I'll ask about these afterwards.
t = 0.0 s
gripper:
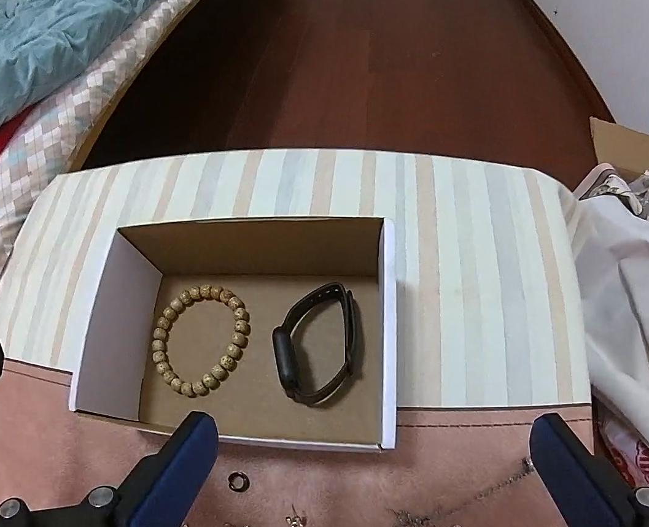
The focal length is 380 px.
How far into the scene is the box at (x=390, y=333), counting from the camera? Approx. 6.8 inches
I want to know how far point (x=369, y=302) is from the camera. Approx. 10.0 inches
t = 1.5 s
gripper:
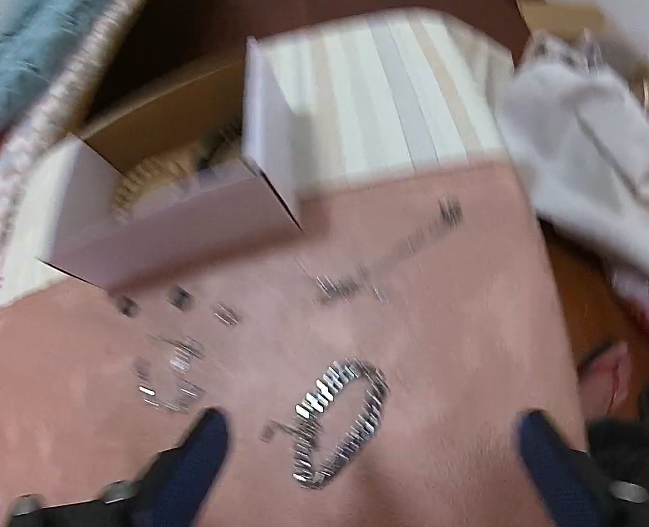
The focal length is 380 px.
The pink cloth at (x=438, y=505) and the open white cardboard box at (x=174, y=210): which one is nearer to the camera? The pink cloth
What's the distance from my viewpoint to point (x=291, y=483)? Approx. 7.6 inches
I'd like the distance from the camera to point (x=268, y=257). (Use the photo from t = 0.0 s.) Approx. 9.9 inches
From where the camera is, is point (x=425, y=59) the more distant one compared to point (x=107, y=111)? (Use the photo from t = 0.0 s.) Yep
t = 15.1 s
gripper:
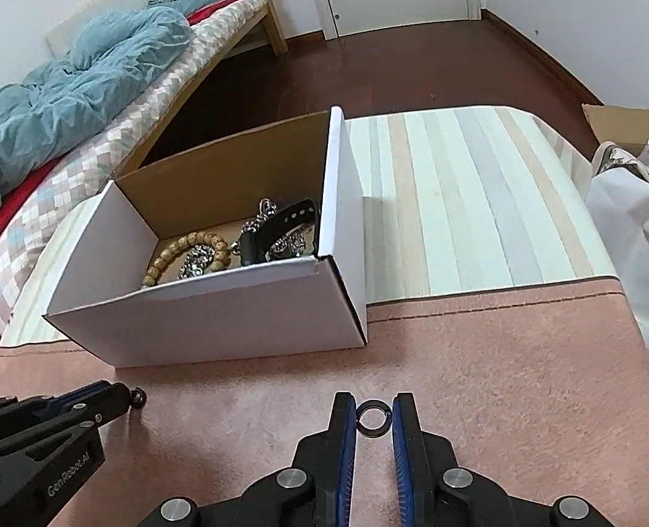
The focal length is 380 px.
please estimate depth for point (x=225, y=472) Approx. 6.5 inches
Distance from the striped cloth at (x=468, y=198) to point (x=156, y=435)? Approx. 9.7 inches
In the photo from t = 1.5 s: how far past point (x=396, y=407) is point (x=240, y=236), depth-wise Approx. 2.2 inches
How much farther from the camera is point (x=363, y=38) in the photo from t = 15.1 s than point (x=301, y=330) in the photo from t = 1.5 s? 66.0 inches
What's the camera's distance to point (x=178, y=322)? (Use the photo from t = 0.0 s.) Approx. 10.4 inches
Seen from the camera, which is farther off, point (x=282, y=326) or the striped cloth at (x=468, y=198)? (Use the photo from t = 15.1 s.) The striped cloth at (x=468, y=198)
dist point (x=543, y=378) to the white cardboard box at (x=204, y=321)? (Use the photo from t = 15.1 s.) Approx. 6.5 inches
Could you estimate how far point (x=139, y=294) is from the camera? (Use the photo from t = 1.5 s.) Approx. 10.7 inches
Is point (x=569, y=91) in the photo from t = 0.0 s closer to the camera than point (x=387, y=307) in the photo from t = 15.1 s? Nope
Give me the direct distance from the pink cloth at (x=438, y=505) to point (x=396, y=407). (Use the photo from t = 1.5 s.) Approx. 2.4 inches
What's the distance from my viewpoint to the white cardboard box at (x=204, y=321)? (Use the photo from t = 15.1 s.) Approx. 6.9 inches
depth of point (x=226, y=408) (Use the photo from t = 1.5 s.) Approx. 8.7 inches
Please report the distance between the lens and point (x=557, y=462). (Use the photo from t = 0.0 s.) Approx. 2.9 inches
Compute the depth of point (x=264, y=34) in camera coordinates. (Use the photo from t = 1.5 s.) Approx. 45.0 inches
